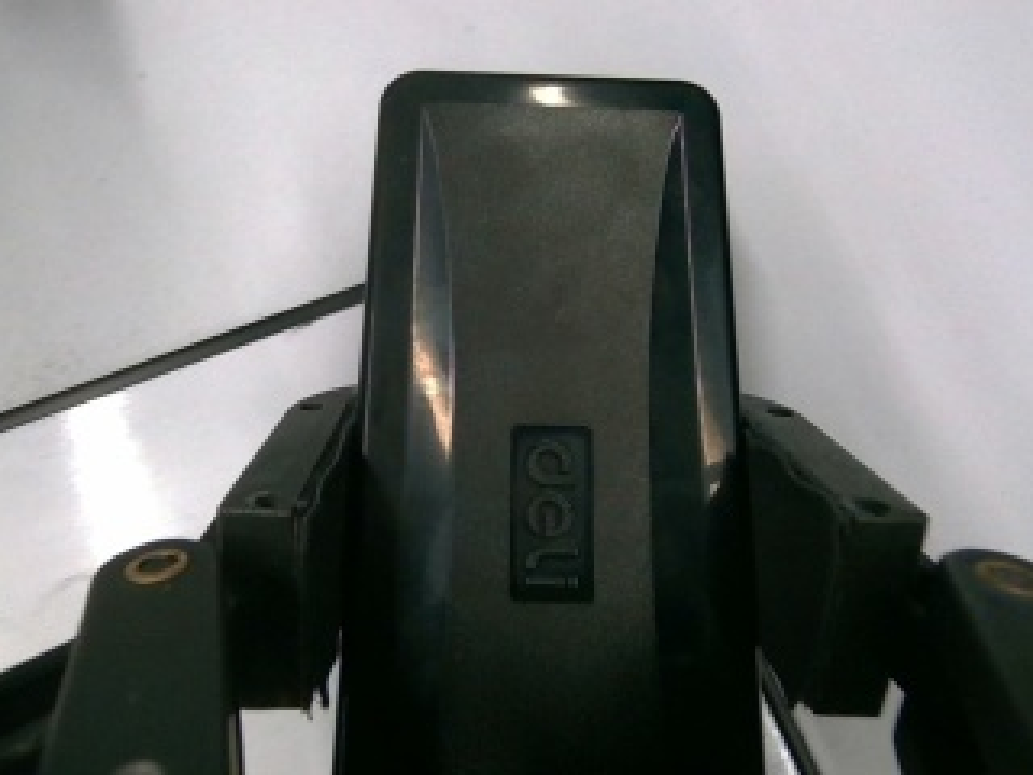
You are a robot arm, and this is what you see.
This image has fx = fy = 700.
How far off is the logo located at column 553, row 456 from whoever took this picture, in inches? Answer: 3.1 in
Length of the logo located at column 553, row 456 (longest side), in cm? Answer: 1.9 cm
